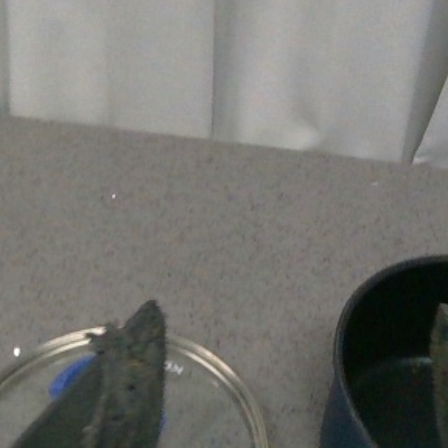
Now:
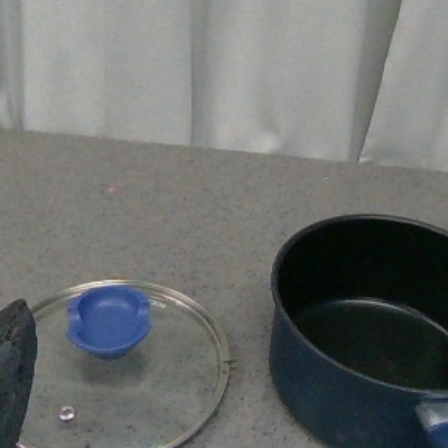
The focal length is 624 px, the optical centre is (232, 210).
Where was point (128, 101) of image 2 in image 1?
[135, 85]
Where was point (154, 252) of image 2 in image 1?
[167, 284]
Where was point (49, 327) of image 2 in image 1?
[28, 395]
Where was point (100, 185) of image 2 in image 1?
[100, 190]
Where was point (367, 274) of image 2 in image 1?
out of view
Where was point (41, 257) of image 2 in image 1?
[23, 289]
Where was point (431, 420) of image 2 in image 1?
out of view
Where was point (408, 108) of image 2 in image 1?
out of view
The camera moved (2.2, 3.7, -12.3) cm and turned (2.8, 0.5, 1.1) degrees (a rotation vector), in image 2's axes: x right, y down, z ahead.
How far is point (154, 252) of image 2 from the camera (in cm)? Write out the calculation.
Same point in image 1: (167, 284)
Lens distortion: small
Without the rotation = (167, 284) rotated by (-2.8, -0.5, -1.1) degrees = (163, 317)
Parallax in y = 317 - 252 = 65 px
Pixels from centre = 317 - 210 = 107 px
Depth = (focal length · move down - pixels from centre · move ahead) / parallax = (624 · 3.7 - 107 · (-12.3)) / 65 = (2308.8 - (-1316.1)) / 65 = 3624.9 / 65 = 55.8 cm
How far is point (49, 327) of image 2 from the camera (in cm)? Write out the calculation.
Same point in image 1: (28, 395)
Lens distortion: small
Without the rotation = (28, 395) rotated by (-2.8, -0.5, -1.1) degrees = (23, 433)
Parallax in y = 433 - 327 = 106 px
Pixels from centre = 433 - 210 = 223 px
Depth = (focal length · move down - pixels from centre · move ahead) / parallax = (624 · 3.7 - 223 · (-12.3)) / 106 = (2308.8 - (-2742.9)) / 106 = 5051.7 / 106 = 47.7 cm
